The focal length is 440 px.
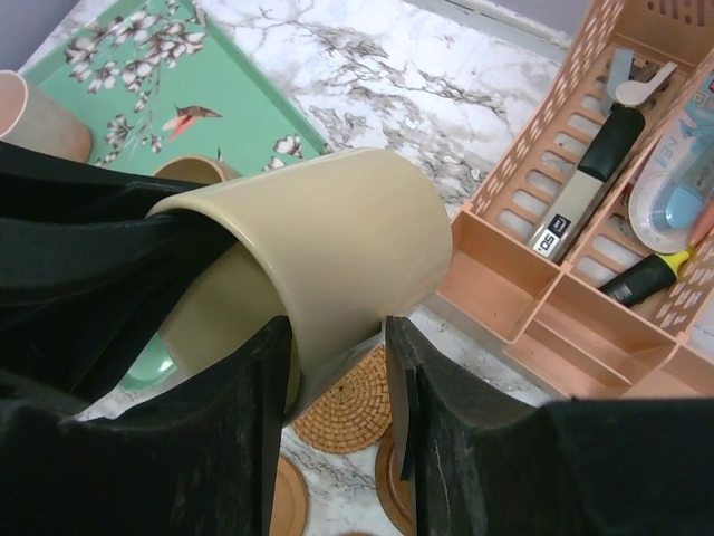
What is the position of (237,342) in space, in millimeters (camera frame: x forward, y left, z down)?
(181, 50, 30)

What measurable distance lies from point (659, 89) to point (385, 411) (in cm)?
37.5

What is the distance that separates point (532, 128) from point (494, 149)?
7.0cm

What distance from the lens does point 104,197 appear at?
12.2 cm

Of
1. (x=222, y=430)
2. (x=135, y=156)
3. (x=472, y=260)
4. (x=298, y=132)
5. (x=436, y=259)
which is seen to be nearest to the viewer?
(x=222, y=430)

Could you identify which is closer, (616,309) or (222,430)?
(222,430)

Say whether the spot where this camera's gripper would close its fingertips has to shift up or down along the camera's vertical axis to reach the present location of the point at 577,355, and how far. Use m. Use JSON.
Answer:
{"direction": "down", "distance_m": 0.044}

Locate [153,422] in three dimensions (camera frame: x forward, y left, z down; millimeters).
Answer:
(66, 31, 23)

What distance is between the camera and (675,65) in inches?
14.94

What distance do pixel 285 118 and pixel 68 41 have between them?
12.75 inches

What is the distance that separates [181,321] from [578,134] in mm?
391

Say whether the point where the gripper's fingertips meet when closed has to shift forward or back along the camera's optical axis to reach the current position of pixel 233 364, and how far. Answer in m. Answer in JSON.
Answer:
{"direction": "back", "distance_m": 0.050}

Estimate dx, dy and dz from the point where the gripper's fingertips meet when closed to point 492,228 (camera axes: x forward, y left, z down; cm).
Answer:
(16.3, -10.2, -4.8)

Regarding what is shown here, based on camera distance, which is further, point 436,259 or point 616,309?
point 616,309

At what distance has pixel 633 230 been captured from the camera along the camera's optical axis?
0.36 metres

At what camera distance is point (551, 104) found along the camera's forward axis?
36.4 centimetres

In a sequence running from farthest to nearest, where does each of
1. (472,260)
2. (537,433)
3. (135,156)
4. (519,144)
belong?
(135,156) → (472,260) → (519,144) → (537,433)

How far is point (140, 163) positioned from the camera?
490mm

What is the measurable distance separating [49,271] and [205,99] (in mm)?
468

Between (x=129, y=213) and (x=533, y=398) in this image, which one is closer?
(x=129, y=213)

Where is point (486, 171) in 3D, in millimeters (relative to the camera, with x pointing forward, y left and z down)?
(419, -122, -94)

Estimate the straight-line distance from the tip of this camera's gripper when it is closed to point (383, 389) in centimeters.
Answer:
24.4

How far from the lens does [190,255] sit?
146 mm

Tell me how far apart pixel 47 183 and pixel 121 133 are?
0.47m

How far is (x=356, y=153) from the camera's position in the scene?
0.576 feet

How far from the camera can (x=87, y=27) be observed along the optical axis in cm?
55.1

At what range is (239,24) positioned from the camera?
0.53 meters
